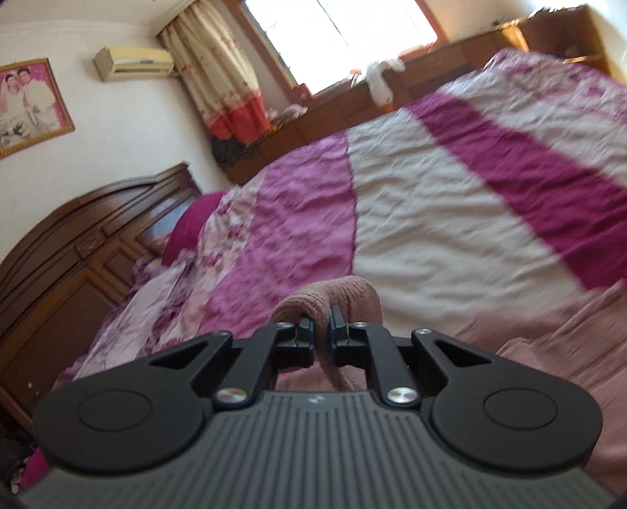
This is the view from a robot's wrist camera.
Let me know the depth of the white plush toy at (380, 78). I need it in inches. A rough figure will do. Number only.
79
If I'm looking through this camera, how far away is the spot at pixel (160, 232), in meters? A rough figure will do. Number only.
1.43
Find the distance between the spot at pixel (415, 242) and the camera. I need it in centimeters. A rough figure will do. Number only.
45
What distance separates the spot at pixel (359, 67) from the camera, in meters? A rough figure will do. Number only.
2.41
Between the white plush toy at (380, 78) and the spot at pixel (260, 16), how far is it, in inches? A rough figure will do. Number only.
62
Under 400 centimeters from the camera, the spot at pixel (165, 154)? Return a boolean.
True
